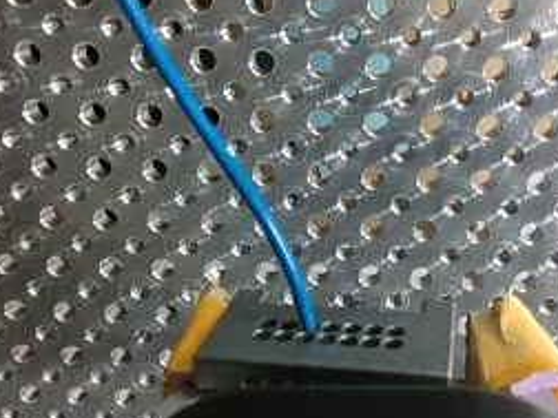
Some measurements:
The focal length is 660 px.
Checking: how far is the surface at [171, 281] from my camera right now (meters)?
Around 0.268 m
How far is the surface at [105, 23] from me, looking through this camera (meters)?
Around 0.237 m
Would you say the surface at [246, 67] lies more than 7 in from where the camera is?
Yes
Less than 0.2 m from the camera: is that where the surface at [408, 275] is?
No
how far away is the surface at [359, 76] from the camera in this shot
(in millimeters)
Around 231 mm
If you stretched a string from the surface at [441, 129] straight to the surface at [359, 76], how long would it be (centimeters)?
Around 3.5 cm
